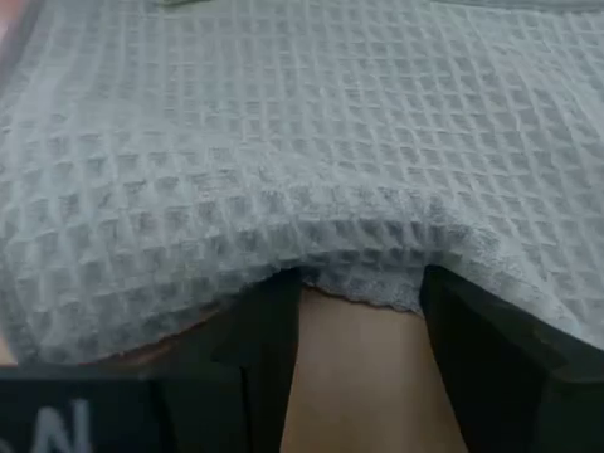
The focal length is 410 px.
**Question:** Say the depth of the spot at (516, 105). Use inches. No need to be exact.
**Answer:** 5 in.

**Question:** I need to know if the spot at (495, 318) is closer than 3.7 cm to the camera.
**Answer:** No.

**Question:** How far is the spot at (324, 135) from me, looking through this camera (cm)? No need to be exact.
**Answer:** 13 cm.

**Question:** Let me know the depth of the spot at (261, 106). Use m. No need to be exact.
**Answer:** 0.13 m.

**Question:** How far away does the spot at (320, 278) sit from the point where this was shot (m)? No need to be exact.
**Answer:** 0.11 m.

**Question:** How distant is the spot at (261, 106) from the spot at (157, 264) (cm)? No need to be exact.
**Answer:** 6 cm.

